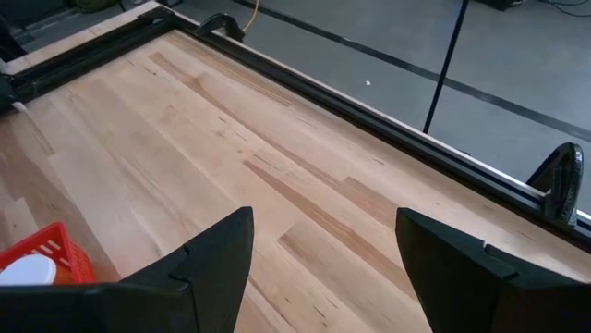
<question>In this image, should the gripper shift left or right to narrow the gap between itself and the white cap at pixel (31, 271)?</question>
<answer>left</answer>
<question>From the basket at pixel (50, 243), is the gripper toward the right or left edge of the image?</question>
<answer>right</answer>
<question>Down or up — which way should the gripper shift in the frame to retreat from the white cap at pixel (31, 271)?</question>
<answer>up</answer>
